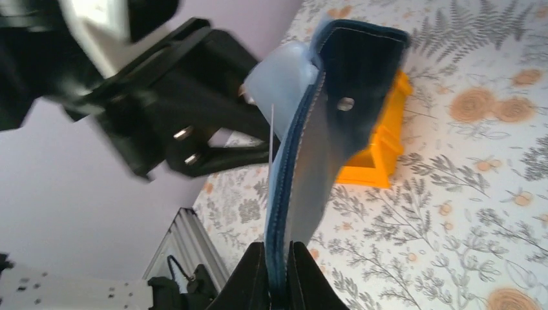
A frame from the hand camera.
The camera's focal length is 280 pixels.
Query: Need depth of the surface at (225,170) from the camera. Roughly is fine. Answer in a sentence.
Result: Relative to the camera, the surface at (225,170) sits at a depth of 17 cm.
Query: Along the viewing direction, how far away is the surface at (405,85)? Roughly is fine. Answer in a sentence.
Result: The depth of the surface at (405,85) is 38 cm.
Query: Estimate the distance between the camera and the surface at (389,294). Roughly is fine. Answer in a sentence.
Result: The surface at (389,294) lies at roughly 33 cm from the camera.
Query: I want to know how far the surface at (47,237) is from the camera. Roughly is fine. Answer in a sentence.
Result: Relative to the camera, the surface at (47,237) sits at a depth of 62 cm.
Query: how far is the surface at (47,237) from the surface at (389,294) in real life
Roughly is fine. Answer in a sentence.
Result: The vector from the surface at (389,294) to the surface at (47,237) has a length of 72 cm.
